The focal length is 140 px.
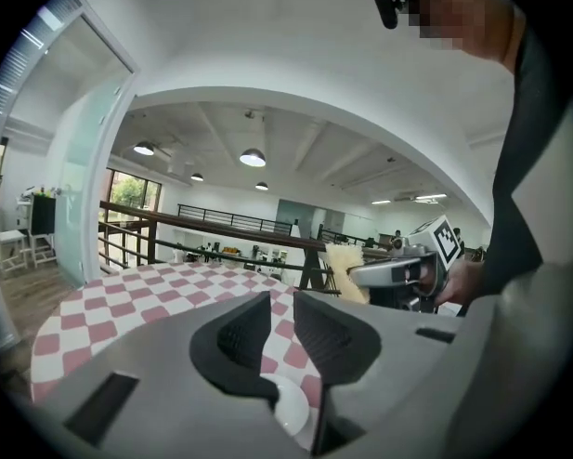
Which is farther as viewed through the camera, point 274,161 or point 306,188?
point 306,188

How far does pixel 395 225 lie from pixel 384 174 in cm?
277.9

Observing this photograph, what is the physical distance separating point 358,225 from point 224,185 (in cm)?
612.8

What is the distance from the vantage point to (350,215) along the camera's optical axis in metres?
6.014

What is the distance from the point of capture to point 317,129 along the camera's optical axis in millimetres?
2660

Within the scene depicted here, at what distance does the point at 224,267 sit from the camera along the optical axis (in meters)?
0.804

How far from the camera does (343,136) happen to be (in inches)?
105.79

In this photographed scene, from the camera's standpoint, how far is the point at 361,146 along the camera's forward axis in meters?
2.796

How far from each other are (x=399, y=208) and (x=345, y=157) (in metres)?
3.686

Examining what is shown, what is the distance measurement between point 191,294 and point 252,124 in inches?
144.06

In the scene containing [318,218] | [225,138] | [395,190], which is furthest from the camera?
[318,218]

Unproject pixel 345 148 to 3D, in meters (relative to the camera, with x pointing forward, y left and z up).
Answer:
(3.102, -1.497, 2.045)

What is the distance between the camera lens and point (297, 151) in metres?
3.827

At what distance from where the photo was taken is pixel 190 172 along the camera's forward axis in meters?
4.652

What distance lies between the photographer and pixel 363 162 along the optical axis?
3436 millimetres

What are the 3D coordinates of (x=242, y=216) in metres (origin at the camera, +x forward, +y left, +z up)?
(5.608, 1.805, 0.517)

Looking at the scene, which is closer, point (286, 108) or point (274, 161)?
point (286, 108)
